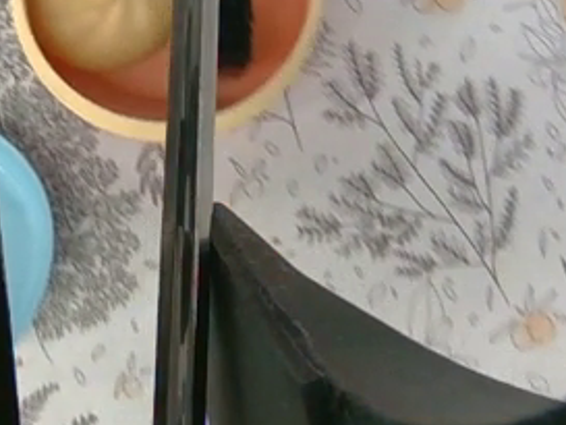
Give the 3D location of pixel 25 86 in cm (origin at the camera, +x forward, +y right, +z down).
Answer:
(36.2, -10.7, -5.2)

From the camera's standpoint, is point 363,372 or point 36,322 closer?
point 363,372

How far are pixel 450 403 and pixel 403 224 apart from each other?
31.2 centimetres

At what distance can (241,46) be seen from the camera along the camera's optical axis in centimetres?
32.8

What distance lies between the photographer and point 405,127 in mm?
385

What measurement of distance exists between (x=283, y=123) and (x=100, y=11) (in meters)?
0.092

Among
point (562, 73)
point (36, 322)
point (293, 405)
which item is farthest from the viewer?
point (562, 73)

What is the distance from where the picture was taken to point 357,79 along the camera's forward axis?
1.253 ft

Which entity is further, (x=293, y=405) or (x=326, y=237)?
(x=326, y=237)

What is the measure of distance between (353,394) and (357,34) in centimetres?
31.9

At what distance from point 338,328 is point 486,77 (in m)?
0.310

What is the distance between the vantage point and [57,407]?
0.364 m

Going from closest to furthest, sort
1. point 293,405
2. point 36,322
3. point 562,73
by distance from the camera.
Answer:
point 293,405
point 36,322
point 562,73

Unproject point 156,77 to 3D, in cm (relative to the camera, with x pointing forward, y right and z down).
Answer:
(34.8, -5.0, -5.3)

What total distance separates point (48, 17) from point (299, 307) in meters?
0.257

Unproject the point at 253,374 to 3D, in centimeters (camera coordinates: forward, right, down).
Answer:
(9.7, -0.4, 1.7)

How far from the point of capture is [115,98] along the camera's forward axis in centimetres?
33.4

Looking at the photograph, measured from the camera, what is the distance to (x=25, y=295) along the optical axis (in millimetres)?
336

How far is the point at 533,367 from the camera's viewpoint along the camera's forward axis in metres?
0.392

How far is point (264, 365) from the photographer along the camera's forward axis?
9.0cm

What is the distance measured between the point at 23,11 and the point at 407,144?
166 millimetres

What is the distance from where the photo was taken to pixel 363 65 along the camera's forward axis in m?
0.382
